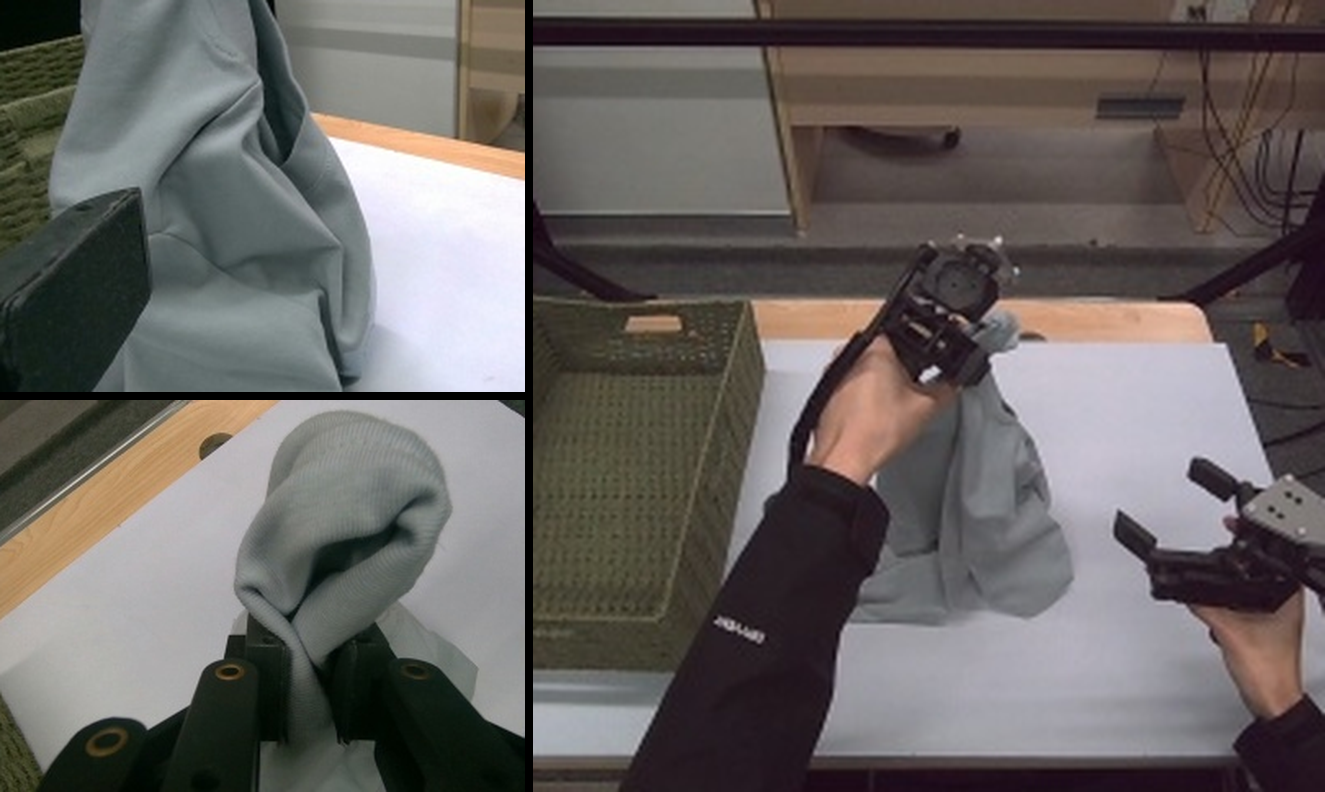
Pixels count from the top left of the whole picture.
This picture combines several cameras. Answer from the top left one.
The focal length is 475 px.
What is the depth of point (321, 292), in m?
0.24
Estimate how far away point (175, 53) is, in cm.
20.7
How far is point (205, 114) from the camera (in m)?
0.20
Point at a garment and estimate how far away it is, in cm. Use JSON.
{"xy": [223, 205], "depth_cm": 21.0}
